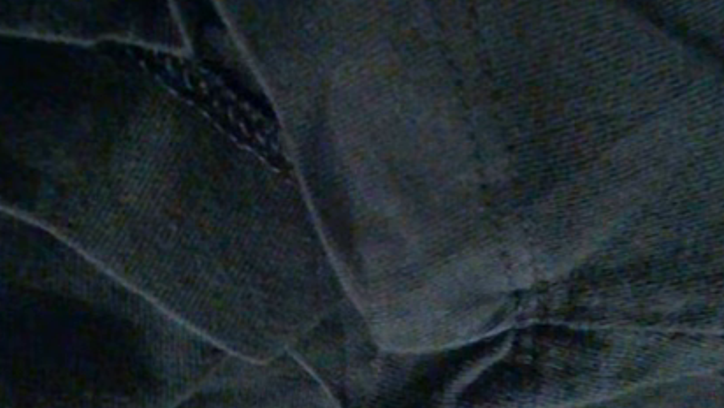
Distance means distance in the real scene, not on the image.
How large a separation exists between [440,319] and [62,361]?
0.046 metres

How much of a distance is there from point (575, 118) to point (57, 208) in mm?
59

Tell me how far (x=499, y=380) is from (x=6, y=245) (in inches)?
2.44

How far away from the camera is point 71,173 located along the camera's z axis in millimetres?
67

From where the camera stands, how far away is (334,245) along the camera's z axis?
71 mm

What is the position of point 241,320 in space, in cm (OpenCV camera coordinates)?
(-1.5, 1.5, 7.2)

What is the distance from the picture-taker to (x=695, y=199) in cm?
6.2

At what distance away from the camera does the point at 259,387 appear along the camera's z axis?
8.2cm

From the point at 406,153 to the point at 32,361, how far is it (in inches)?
1.93

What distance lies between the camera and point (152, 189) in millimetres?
70

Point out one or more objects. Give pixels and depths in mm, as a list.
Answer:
- black fabric [547, 182]: 63 mm

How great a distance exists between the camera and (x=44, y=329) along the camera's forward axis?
0.224 feet

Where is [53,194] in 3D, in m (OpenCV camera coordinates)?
(-0.034, -0.001, 0.067)

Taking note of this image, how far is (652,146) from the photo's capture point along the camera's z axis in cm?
6.1

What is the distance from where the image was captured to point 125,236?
70 mm
